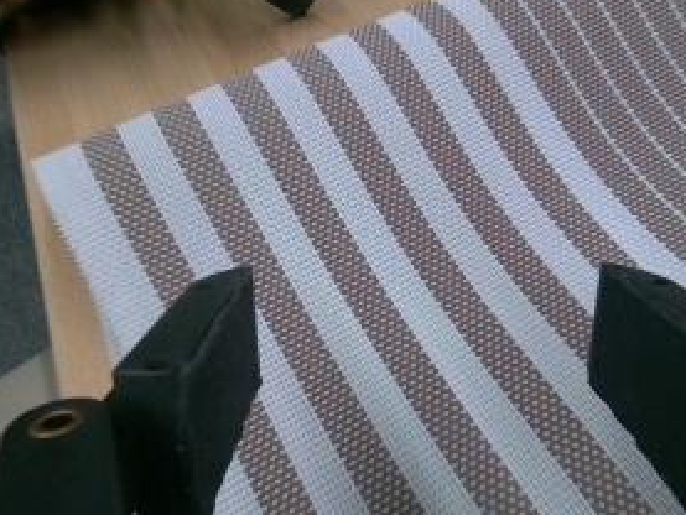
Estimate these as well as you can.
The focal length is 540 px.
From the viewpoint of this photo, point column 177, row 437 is 7 cm away.
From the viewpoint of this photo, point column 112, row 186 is 17 cm away.
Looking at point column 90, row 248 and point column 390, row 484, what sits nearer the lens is point column 390, row 484.
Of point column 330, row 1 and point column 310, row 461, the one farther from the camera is point column 330, row 1.
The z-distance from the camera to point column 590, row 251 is 16 cm.
